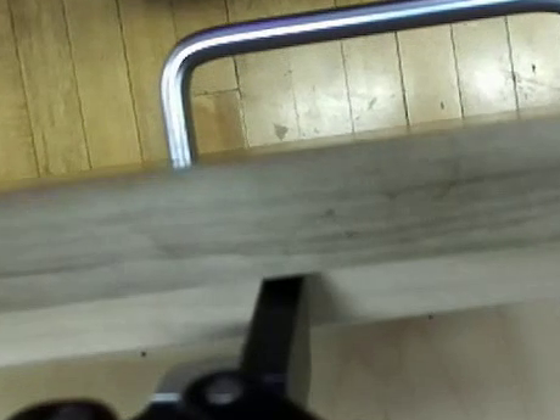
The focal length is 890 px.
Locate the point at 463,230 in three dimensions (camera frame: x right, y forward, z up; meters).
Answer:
(0.031, 0.147, -0.003)

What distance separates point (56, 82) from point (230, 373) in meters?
0.917

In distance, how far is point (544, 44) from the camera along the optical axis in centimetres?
90.6

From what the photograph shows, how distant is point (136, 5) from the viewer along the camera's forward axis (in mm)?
968

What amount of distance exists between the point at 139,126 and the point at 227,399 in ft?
2.915

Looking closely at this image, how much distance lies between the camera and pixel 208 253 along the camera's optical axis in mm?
154

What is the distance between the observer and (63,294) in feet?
0.519

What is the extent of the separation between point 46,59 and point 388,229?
89.7 centimetres

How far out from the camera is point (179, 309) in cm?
15.6

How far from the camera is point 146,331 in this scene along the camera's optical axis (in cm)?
15.8

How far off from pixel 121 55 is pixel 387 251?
2.841ft

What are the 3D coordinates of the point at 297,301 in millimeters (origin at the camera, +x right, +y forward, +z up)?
(3, 142, -15)

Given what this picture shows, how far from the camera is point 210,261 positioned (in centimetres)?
15.4

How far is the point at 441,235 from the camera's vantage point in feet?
0.484

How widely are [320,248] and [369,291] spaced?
0.036 ft

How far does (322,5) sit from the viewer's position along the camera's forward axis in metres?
0.937

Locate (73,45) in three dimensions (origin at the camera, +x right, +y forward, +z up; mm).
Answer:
(-219, 984, 177)
